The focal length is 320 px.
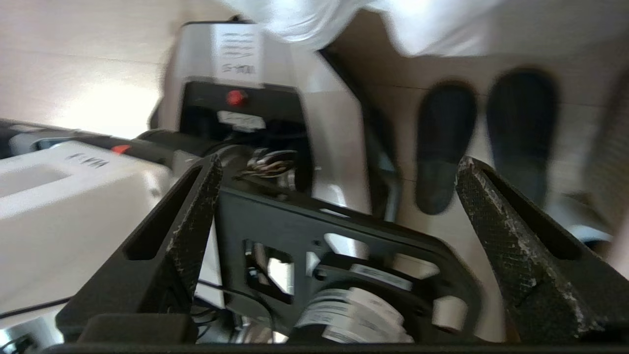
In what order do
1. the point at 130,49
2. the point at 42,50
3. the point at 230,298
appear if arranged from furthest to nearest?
the point at 42,50
the point at 130,49
the point at 230,298

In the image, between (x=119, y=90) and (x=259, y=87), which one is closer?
(x=259, y=87)

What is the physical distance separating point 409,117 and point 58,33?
1307 millimetres

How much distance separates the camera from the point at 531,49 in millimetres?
568

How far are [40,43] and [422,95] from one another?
4.832 feet

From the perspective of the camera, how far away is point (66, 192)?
0.928 feet

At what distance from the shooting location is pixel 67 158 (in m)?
0.34

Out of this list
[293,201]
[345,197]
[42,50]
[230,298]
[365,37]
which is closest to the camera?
[293,201]

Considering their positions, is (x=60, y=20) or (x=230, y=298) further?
(x=60, y=20)

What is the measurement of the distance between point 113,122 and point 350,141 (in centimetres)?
114.8

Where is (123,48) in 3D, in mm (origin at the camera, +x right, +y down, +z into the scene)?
(-639, -430, 1047)

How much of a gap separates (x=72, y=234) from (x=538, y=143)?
729 millimetres

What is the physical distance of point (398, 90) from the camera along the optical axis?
2.280ft

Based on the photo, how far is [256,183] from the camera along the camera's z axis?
30.0 cm

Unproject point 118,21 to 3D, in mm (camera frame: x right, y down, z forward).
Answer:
(-633, -501, 1008)

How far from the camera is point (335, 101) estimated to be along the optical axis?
50.2cm

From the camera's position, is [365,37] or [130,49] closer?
[365,37]

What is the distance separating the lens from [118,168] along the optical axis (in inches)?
12.73

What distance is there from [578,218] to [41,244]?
29.23 inches

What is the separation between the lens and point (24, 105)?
1.51 meters

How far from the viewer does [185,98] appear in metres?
0.67

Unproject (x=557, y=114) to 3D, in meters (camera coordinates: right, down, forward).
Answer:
(0.453, -0.119, 0.589)

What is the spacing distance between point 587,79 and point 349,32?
45.2 centimetres
